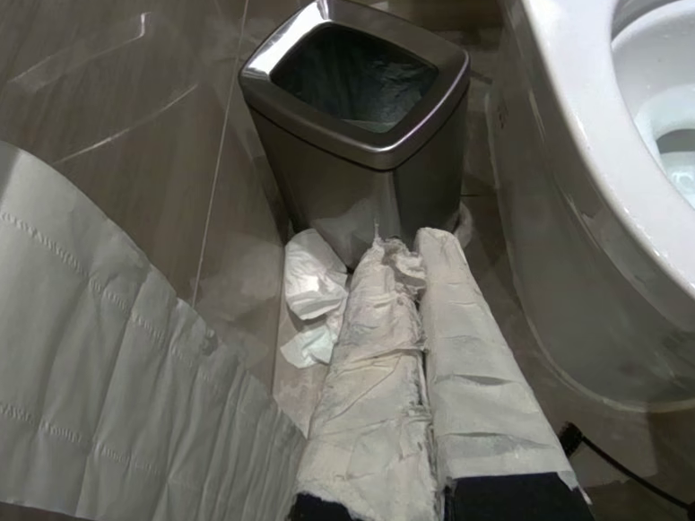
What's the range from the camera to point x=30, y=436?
17.9 cm
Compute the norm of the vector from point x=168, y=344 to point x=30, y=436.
9.1 cm
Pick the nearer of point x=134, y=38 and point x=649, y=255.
point x=649, y=255
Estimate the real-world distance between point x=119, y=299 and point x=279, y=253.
61.5 cm
